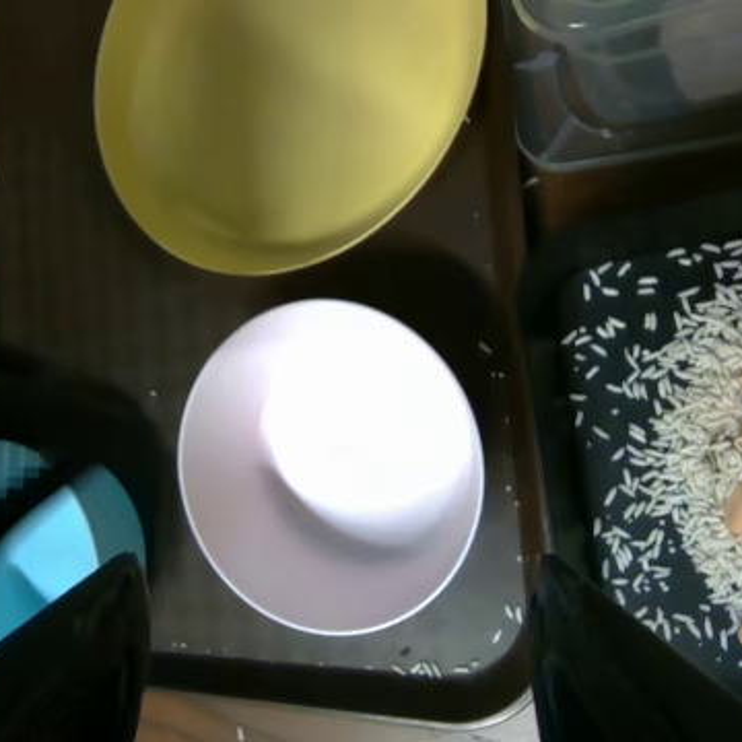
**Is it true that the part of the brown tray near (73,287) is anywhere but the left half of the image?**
no

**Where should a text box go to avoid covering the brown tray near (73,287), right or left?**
right

